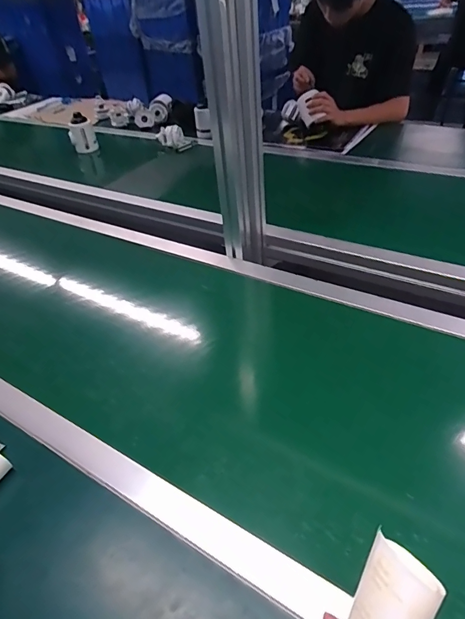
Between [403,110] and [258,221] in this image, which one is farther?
[403,110]

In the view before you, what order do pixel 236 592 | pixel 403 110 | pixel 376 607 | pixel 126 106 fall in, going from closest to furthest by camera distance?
pixel 376 607
pixel 236 592
pixel 403 110
pixel 126 106

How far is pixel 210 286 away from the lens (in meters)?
0.890

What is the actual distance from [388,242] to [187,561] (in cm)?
143.4

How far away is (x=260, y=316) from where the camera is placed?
0.948 m

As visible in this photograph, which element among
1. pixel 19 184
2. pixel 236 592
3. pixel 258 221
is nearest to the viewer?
pixel 236 592

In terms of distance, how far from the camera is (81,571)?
0.412 m

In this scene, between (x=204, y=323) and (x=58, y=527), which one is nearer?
(x=58, y=527)

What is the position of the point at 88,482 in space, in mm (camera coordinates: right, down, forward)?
(-178, 214, 492)

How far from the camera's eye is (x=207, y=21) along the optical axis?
0.570 metres

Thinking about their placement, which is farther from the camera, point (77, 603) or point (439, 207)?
point (439, 207)

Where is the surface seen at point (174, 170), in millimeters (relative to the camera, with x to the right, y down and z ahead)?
(-207, -499, 1428)

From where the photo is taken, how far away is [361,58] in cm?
141.3

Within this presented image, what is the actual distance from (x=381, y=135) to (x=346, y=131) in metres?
0.117

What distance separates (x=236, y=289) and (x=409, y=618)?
694 mm

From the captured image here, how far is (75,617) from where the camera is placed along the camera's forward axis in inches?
14.87

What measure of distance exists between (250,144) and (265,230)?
200 millimetres

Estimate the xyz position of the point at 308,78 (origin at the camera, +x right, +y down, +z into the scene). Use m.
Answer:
(0.257, -0.787, 1.354)

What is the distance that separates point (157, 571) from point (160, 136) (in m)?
1.296

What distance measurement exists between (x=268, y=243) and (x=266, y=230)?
0.038 m

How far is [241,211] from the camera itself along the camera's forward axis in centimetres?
77.7

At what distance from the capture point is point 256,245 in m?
0.874

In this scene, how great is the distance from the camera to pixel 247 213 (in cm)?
79.5
